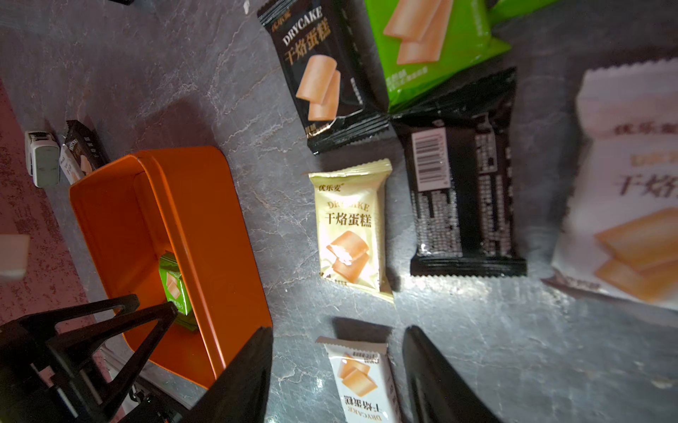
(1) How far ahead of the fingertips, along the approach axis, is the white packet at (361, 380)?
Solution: 4.0 centimeters ahead.
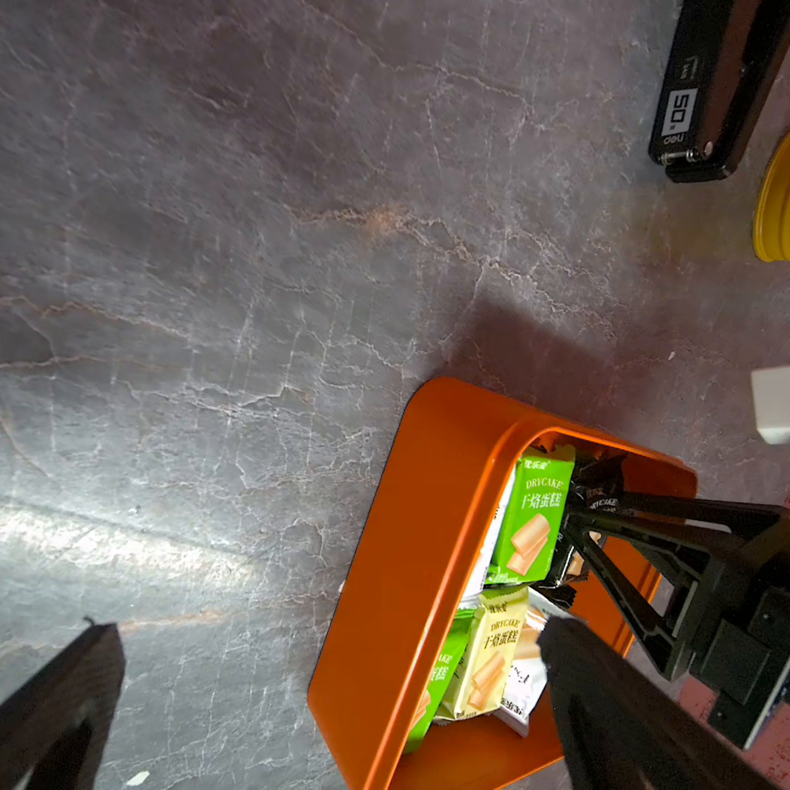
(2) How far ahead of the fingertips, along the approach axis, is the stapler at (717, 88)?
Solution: 19.6 centimeters ahead.
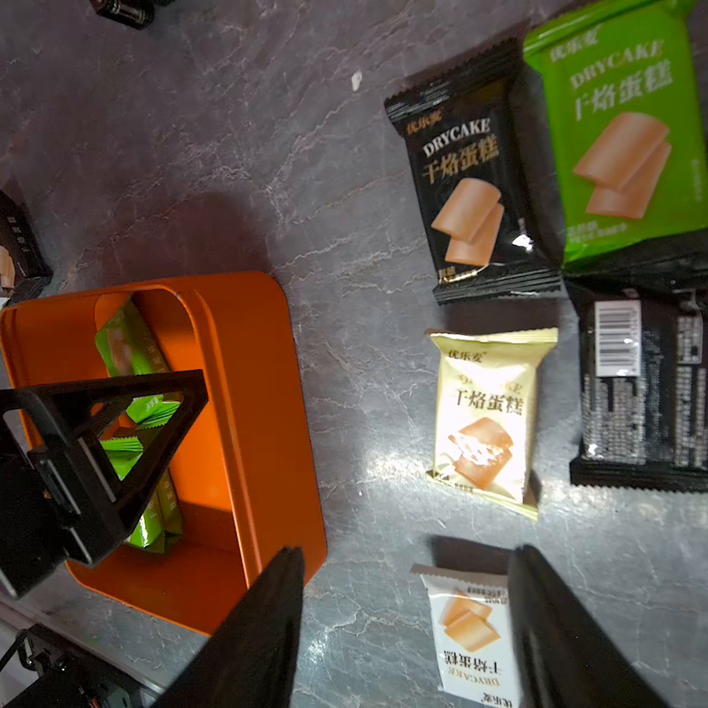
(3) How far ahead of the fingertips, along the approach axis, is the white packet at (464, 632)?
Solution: 6.0 centimeters ahead.
